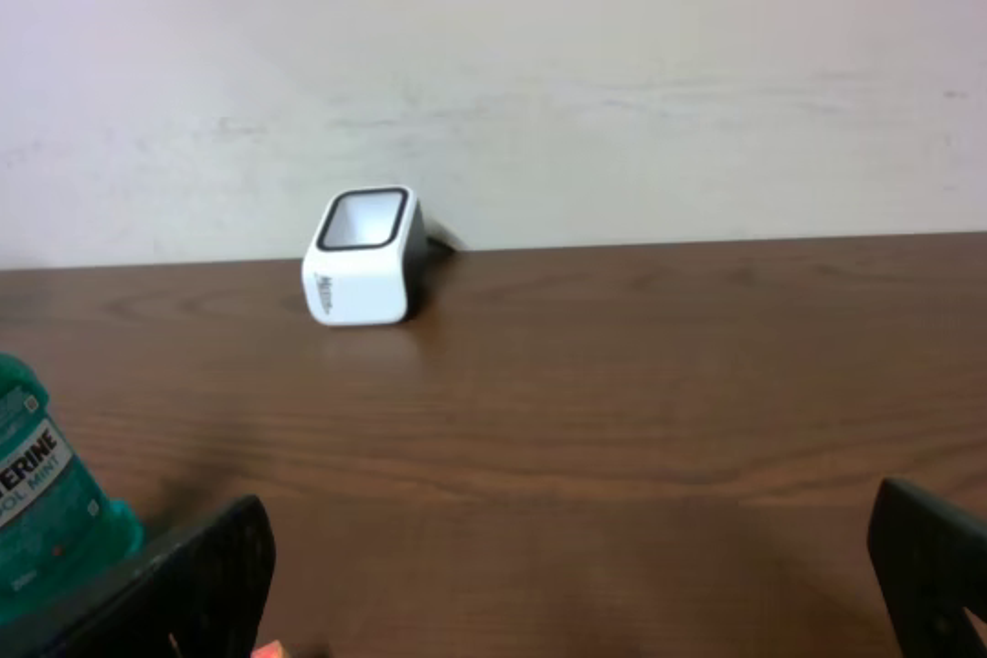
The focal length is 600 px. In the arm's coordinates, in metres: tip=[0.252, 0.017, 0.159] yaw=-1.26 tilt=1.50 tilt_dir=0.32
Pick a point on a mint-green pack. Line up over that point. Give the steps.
Mint-green pack: at (57, 532)
Spot straight below the gripper: below the image
Error right in the image ≈ -0.236 m
Error up in the image ≈ 0.117 m
Image right, in the arm's axes = (cos(yaw), sin(yaw)) = (cos(-1.26), sin(-1.26)) = (0.306, -0.952)
Image up, in the arm's axes = (-sin(yaw), cos(yaw)) = (0.952, 0.306)
Move = error right × image right + error up × image up = -0.236 × (0.306, -0.952) + 0.117 × (0.952, 0.306) = (0.039, 0.260) m
New position = tip + move = (0.252, 0.017) + (0.039, 0.260) = (0.291, 0.277) m
Distance to move = √(0.039² + 0.260²) = 0.263 m
Lined up before moving (within 0.02 m)? 0.263 ≥ 0.02, so no
